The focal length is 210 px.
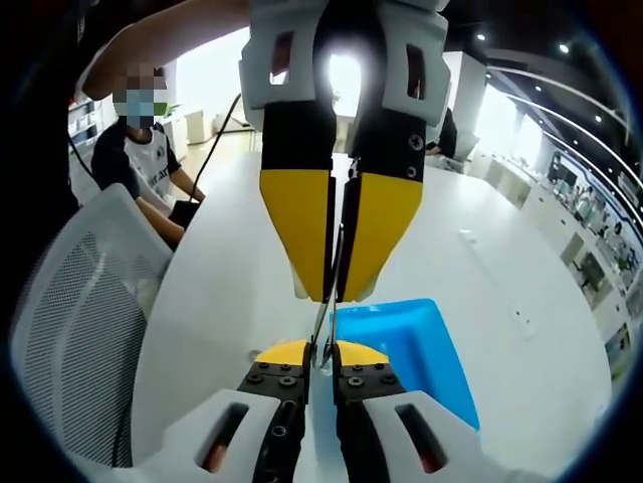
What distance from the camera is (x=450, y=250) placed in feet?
1.206

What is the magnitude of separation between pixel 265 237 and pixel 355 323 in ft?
0.682

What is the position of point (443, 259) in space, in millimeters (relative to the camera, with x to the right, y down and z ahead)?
(219, 23, 345)

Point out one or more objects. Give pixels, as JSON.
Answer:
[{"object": "tweezers", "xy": [334, 301]}]

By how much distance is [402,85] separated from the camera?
0.170ft

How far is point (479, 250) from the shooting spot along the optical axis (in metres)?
0.379

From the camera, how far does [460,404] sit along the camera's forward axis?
0.130 m

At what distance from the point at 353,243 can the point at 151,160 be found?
0.857 meters

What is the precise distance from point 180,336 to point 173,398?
79mm

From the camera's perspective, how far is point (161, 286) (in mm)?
239

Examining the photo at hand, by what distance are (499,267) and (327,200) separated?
47.9 cm

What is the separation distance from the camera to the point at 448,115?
1610mm

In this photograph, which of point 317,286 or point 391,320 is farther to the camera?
point 391,320

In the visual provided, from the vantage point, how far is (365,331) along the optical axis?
0.223m

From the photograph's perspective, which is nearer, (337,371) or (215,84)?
(337,371)

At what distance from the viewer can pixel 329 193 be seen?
61 mm

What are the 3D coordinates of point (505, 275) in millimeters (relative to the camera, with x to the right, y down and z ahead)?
(387, 61, 326)

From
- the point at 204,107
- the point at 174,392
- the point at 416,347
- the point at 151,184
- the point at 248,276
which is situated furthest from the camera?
the point at 204,107
